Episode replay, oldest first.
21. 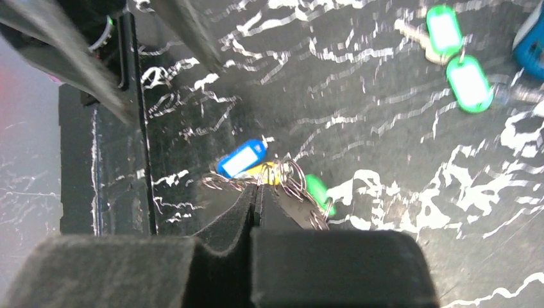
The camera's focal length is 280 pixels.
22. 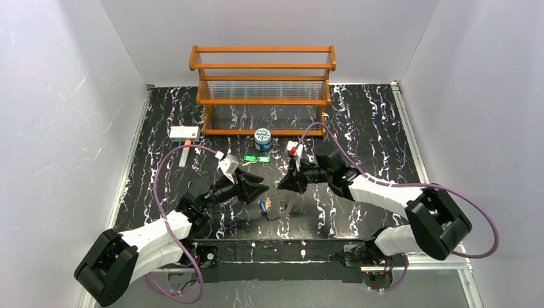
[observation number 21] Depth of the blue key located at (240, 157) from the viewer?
25.8 cm
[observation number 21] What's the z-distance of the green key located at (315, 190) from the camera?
23.6 cm
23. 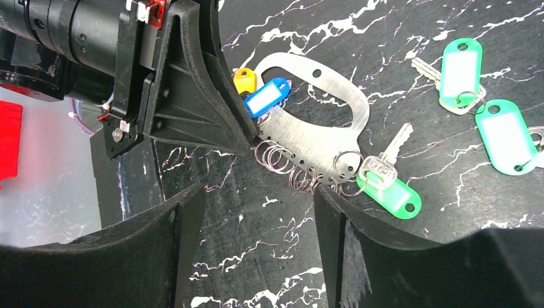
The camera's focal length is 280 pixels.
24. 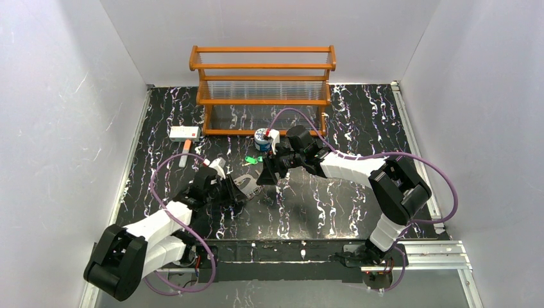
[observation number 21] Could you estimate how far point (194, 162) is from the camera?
28.3 cm
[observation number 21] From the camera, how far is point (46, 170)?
34.8 cm
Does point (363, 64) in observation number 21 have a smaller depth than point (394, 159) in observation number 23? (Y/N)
N
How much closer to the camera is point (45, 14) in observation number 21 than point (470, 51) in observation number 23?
8.8 cm
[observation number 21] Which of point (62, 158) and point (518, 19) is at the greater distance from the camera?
Point (62, 158)
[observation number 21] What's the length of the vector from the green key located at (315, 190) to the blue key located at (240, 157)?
7.5 cm
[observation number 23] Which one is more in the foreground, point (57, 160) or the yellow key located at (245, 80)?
The yellow key located at (245, 80)
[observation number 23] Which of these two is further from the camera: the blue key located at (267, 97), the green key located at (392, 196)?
The blue key
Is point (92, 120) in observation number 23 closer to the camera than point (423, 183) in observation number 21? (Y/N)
N
